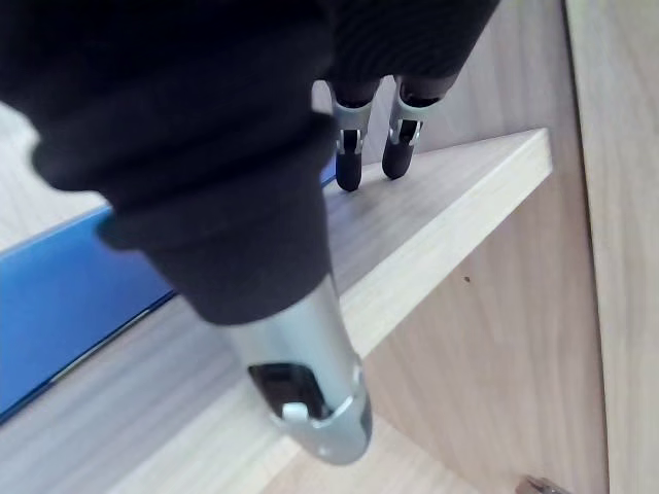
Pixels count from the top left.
Depth check: is the spot at (360, 470) in front of the spot at (593, 62) from the camera's point of view?
1: No
2: Yes
Answer: 1
Depth check: is the spot at (631, 170) in front of the spot at (470, 339) from the camera's point of view?
1: Yes
2: No
Answer: 1
Depth check: is the spot at (281, 213) in front of the spot at (72, 277) from the camera's point of view?
1: No
2: Yes
Answer: 2
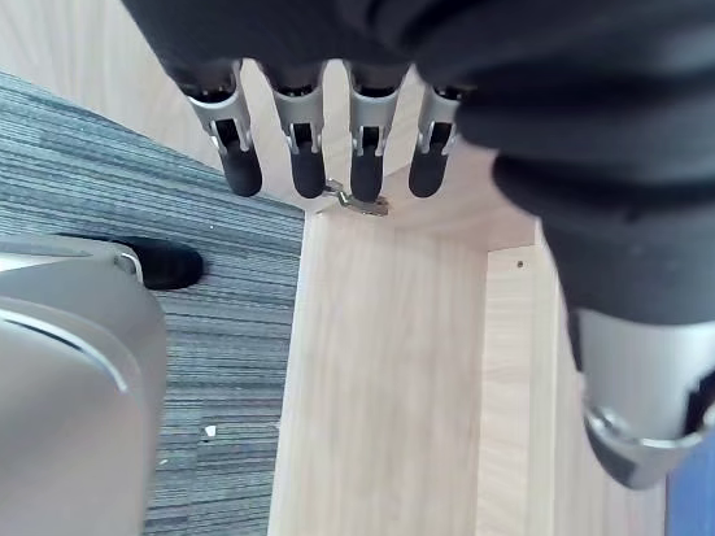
Depth check: is the spot at (448, 492) in front of the spot at (270, 162) from the camera's point of view?
1: No
2: Yes
Answer: 1
Depth check: is the spot at (678, 531) in front of the spot at (151, 450) from the camera's point of view?
1: Yes
2: No
Answer: 2
Depth check: is the spot at (447, 492) in front of the spot at (401, 78) from the camera's point of view?
1: No
2: Yes
Answer: 1
